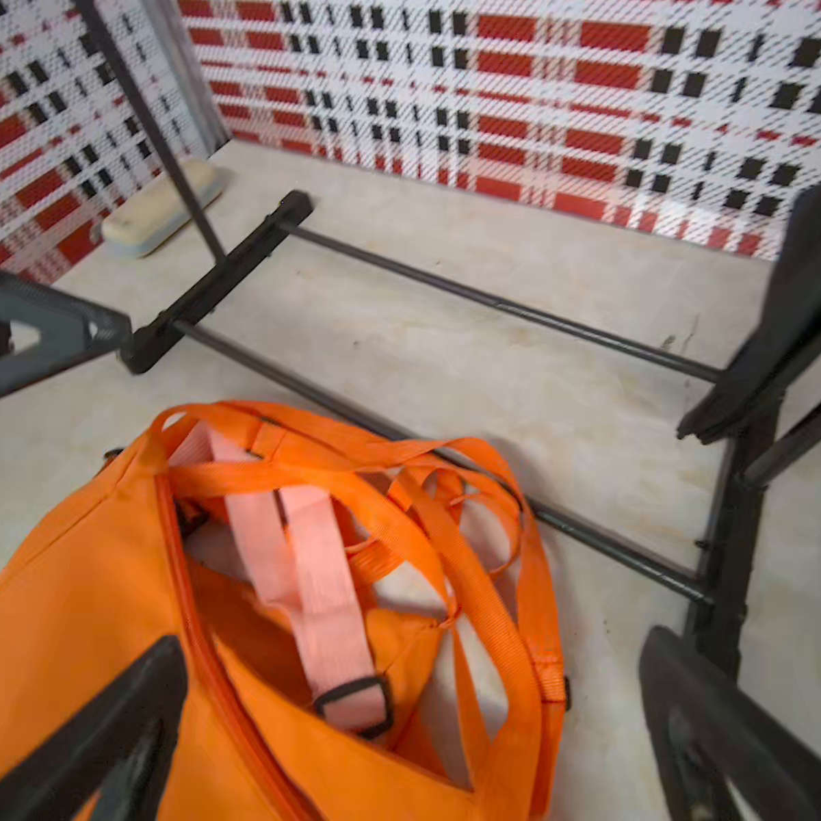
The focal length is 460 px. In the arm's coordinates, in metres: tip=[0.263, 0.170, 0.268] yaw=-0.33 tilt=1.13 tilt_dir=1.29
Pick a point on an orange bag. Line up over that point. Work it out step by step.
Orange bag: at (100, 588)
Where the gripper would land: (443, 751)
Gap right in the picture: about -0.200 m
Gap up in the picture: about 0.069 m
Picture right, in the arm's axes = (cos(yaw), sin(yaw)) = (cos(-0.33), sin(-0.33)) = (0.946, -0.324)
Picture up, in the arm's axes = (-sin(yaw), cos(yaw)) = (0.324, 0.946)
Move = gap right * picture right + gap up * picture up = -0.200 * (0.946, -0.324) + 0.069 * (0.324, 0.946) = (-0.167, 0.130) m
Target = tip + move = (0.263, 0.170) + (-0.167, 0.130) = (0.096, 0.300) m
Length of the move = sqrt((-0.167)^2 + 0.130^2) = 0.212 m
Already lined up (within 0.02 m)? 0.212 >= 0.02, so no
